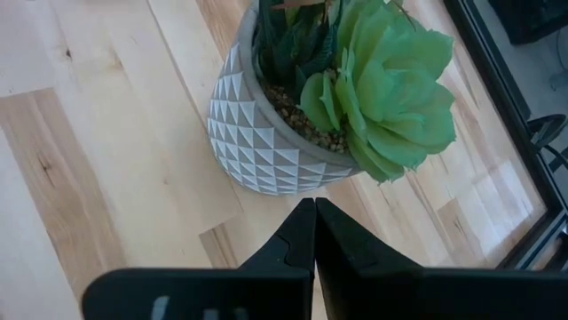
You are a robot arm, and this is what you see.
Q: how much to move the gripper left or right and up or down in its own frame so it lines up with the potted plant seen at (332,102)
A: Right: 0.4 inches and up: 1.4 inches.
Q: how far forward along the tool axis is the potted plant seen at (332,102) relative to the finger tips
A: 1.5 inches.
